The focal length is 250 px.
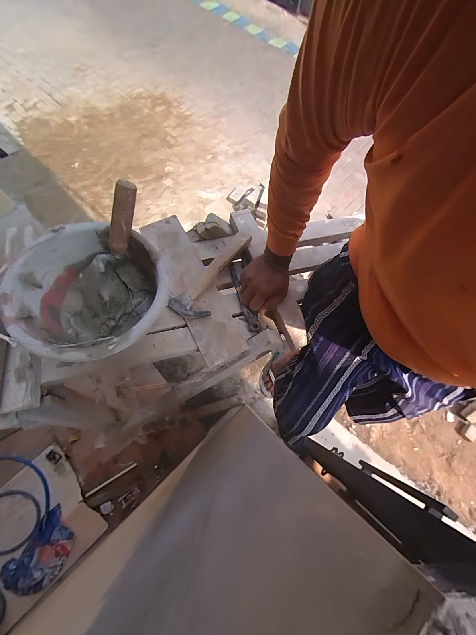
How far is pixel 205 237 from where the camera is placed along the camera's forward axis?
0.64m

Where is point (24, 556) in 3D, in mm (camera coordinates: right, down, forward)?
(-1301, 1453, 1507)

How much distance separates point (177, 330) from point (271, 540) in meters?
0.46

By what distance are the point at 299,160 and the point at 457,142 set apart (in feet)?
0.83

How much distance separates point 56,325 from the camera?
45.5cm

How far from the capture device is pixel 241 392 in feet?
6.50

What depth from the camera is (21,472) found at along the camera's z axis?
5.352 feet

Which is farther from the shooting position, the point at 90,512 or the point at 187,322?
the point at 90,512

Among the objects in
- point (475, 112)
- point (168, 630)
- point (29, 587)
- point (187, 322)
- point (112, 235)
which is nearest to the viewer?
point (475, 112)

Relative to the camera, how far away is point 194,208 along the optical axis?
8.451 ft

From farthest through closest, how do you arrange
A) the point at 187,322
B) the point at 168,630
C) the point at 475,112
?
the point at 187,322 → the point at 168,630 → the point at 475,112

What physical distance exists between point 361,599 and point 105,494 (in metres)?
2.09

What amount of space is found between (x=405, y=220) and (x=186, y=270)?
1.604 ft

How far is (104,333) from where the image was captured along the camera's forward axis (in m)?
0.49

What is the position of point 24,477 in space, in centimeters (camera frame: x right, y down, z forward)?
(-140.4, 105.4, 162.6)

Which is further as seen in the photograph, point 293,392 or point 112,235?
point 293,392

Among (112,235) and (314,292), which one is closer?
(112,235)

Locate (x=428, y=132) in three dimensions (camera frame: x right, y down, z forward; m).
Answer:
(0.108, -0.105, 0.141)

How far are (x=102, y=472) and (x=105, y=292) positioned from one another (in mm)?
1726

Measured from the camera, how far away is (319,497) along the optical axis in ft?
0.44

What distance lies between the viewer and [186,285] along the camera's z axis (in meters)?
0.58

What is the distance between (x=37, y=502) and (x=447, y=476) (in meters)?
2.96

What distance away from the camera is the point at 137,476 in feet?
5.48
